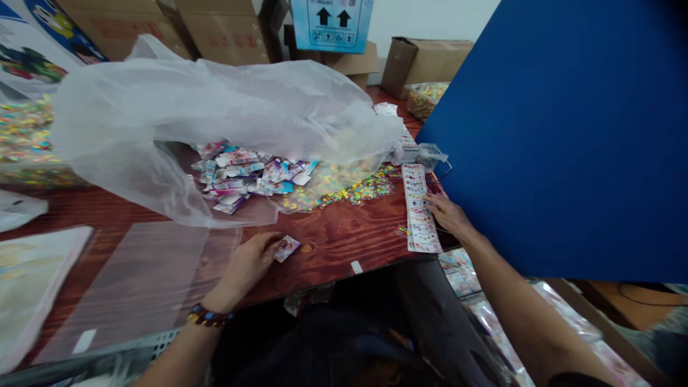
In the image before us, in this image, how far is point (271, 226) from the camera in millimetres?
399

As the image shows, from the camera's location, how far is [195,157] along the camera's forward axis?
1.594 feet

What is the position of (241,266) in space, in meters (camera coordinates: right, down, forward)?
(-0.165, 0.154, 0.262)

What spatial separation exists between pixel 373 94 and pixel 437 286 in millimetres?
1286

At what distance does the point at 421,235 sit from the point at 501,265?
0.480 feet

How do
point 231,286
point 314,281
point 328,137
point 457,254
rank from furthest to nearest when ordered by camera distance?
1. point 457,254
2. point 328,137
3. point 314,281
4. point 231,286

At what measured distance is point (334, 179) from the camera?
44.2cm

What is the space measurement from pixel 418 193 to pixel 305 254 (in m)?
0.36

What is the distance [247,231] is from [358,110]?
0.53 m

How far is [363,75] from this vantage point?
76.9cm

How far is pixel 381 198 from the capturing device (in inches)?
18.79

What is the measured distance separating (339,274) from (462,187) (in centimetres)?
41.5

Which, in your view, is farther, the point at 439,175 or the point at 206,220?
the point at 439,175

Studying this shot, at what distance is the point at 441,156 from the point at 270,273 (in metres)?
0.58

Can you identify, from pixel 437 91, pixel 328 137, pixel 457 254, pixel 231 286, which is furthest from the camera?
pixel 437 91

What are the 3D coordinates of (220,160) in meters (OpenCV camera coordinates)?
(-0.292, -0.097, 0.387)

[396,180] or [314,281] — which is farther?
[396,180]

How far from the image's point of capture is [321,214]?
16.92 inches

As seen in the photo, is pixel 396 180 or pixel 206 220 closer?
pixel 206 220

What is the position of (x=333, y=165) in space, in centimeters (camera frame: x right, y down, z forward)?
(-4.0, -9.8, 45.9)

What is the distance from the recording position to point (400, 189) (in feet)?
1.67

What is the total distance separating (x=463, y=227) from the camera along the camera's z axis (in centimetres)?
34.6

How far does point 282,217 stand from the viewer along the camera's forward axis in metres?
0.41
